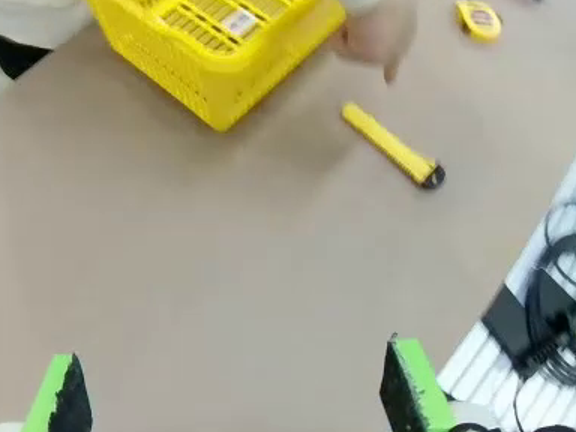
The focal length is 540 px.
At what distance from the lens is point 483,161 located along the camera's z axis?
0.648 meters

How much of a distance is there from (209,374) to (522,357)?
0.455 meters

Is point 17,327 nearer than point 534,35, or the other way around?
point 17,327

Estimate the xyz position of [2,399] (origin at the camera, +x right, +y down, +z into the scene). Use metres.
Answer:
(-0.288, 0.191, 0.478)

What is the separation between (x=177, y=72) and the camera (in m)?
0.528

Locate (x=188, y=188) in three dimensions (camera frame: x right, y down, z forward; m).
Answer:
(-0.109, -0.031, 0.584)

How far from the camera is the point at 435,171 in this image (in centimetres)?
61.4

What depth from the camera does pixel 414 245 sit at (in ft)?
1.960

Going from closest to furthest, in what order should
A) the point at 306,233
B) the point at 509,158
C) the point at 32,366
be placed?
the point at 32,366 < the point at 306,233 < the point at 509,158

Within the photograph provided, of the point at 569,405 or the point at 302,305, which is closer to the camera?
the point at 302,305

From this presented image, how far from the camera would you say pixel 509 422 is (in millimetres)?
686

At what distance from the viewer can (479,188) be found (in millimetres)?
634

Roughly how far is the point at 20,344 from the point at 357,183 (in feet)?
1.343

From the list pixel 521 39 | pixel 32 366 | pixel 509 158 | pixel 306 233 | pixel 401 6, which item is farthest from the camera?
pixel 521 39

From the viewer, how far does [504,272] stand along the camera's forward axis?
1.971 ft

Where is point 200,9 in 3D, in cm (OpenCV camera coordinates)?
(-11.1, -27.2, 66.9)

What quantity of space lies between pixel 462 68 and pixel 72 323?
583 millimetres

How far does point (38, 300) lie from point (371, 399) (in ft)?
1.187

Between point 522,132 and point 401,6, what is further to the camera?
point 522,132

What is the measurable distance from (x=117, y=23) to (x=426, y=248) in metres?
0.415

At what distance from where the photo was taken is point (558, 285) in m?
0.749

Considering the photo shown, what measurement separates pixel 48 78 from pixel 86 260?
9.62 inches

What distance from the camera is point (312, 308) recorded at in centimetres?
55.8
